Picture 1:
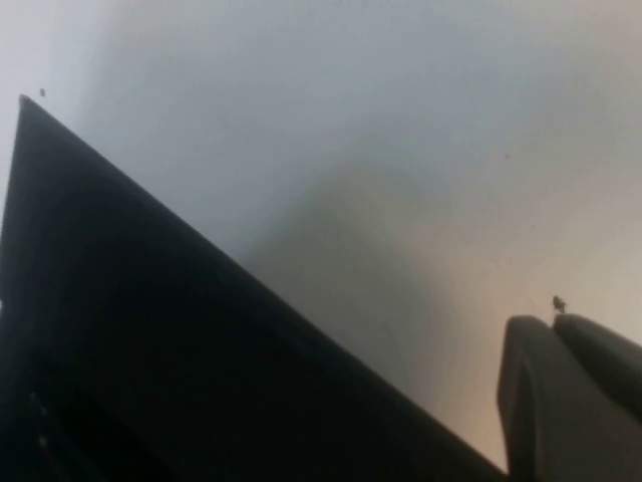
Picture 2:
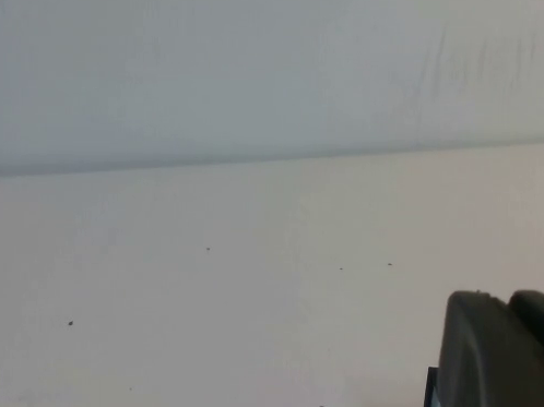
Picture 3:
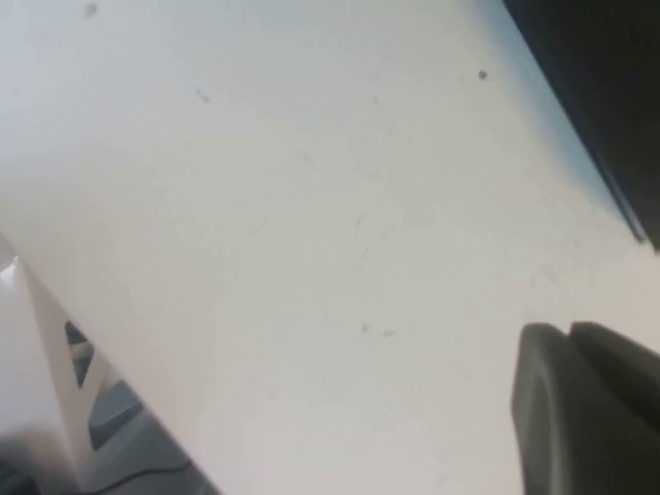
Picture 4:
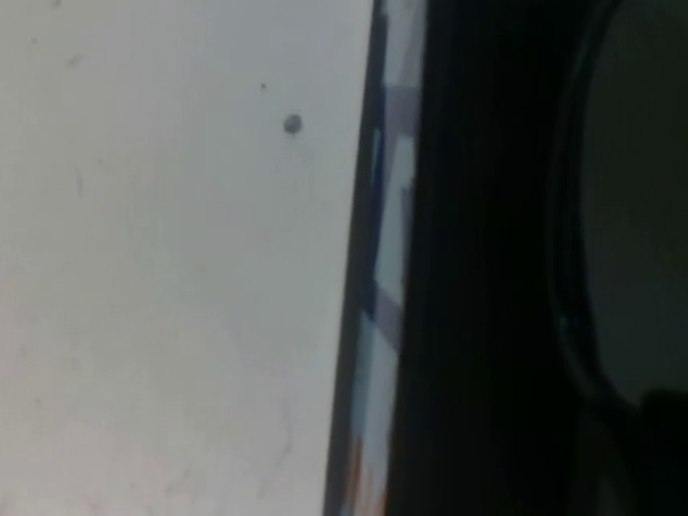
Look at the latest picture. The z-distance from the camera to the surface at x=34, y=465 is eighteen centimetres.
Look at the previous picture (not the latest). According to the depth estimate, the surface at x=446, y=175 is twenty-eight centimetres from the camera.
